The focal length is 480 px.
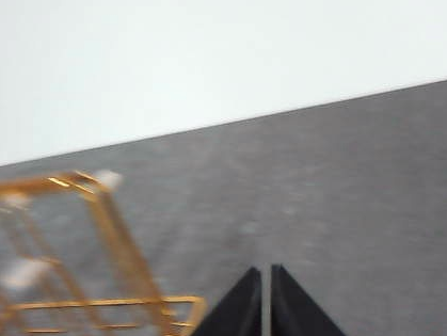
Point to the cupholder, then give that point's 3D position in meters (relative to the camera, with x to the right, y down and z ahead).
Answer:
[32,276], at (-0.116, 0.067, 0.307)

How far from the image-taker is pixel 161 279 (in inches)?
19.64

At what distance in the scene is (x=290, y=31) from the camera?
0.712 m

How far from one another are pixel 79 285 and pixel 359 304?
12.08 inches

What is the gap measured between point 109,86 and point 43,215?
24.4 cm

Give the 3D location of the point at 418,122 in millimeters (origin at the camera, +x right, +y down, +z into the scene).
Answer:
(253, -60, 606)

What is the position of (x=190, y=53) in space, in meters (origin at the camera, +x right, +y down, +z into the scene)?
(-0.052, -0.182, 0.767)

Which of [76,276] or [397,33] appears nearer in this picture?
[76,276]

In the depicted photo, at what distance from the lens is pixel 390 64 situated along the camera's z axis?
700 mm

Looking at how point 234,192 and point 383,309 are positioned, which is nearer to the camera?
point 383,309

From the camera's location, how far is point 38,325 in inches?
19.67

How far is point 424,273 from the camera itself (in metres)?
0.386

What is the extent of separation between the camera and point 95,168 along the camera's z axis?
81.3cm

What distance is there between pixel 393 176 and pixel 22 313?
42.2 cm

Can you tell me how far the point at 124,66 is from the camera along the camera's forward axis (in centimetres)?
80.6

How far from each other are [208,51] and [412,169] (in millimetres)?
381

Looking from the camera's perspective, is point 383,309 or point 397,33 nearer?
point 383,309

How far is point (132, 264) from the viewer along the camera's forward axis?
0.360 m
